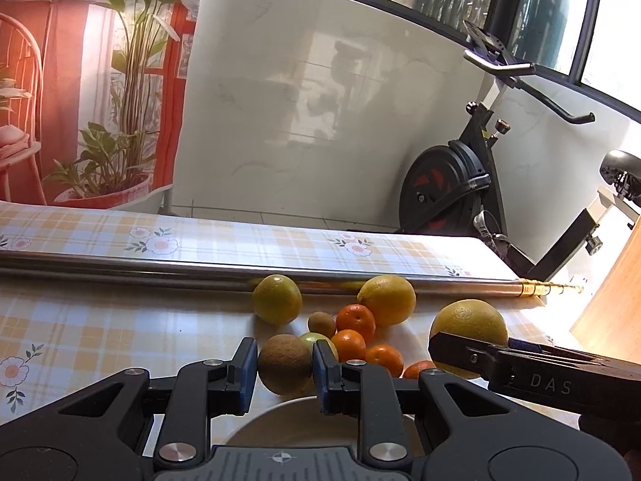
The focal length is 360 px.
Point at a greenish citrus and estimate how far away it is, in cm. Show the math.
Pixel: (277, 299)
Opposite edges: (259, 282), (295, 318)
Size in pixels = sqrt((295 - 259)^2 + (318 - 282)^2) = 51 px
Actual size: about 4.7 cm
Distance from the camera = focal length * actual size / size in pixels = 360 * 4.7 / 51 = 33.2 cm
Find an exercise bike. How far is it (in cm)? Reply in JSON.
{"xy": [457, 188], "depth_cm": 114.6}
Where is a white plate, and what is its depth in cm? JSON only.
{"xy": [289, 422], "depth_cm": 23.8}
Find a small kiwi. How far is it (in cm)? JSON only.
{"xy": [321, 322], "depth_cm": 33.4}
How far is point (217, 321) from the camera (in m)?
0.33
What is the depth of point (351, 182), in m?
1.58
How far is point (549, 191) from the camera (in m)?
1.04
